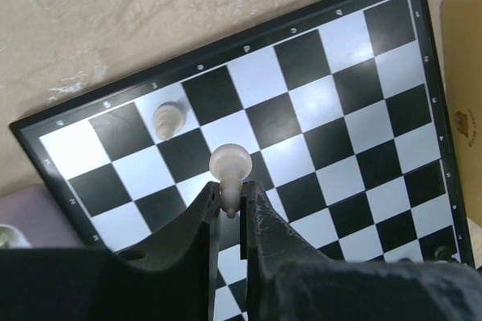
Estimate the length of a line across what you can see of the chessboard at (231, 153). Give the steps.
True size ≈ 28.4 cm
Edge pixels: (50, 187), (446, 114)
Size in pixels = √((446 - 50)² + (187 - 114)²) = 403 px
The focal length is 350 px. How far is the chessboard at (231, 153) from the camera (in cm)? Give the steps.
Distance from the camera = focal length × true size / size in pixels = 350 × 28.4 / 403 = 24.7 cm
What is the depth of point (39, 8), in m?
0.21
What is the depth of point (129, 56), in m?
0.23
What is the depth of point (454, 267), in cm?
3.3
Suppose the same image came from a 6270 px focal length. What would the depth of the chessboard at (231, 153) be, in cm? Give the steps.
Distance from the camera = focal length × true size / size in pixels = 6270 × 28.4 / 403 = 441.9 cm
